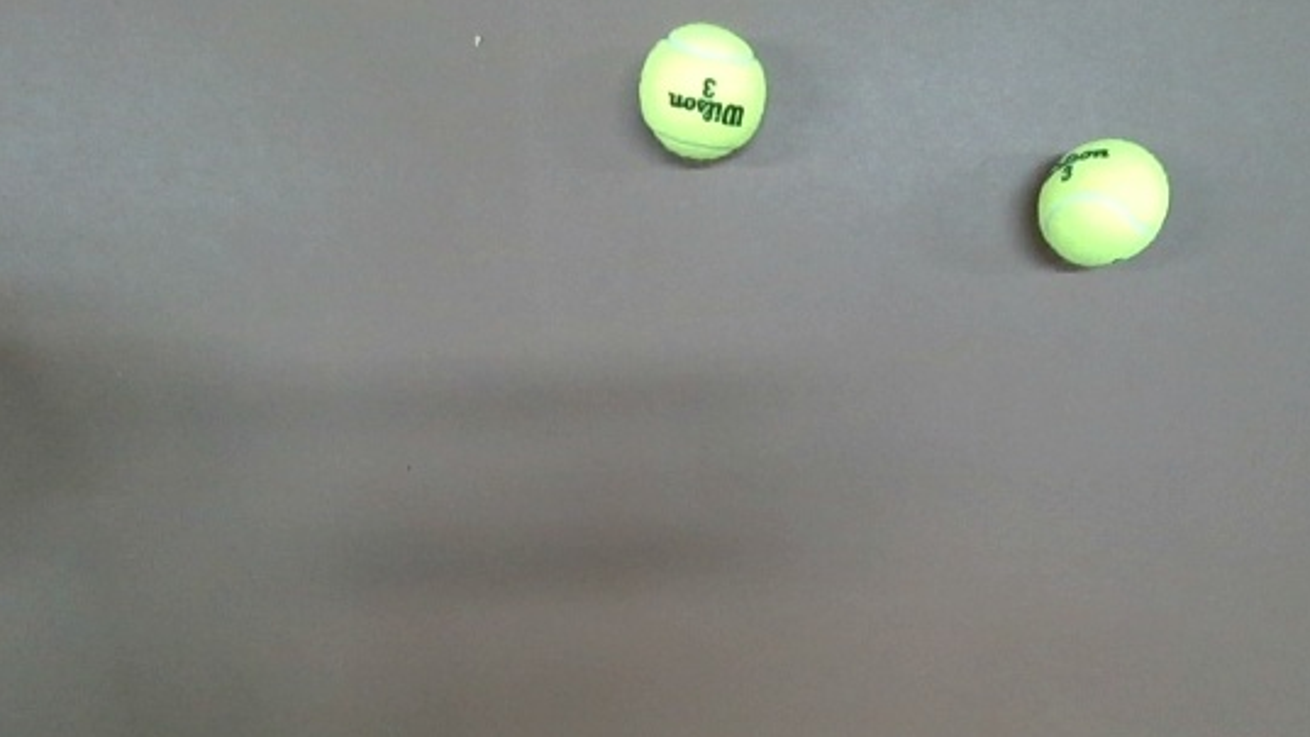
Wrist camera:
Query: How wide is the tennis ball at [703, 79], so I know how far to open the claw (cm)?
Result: roughly 6.6 cm
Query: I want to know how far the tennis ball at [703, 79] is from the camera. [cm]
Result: roughly 48.5 cm
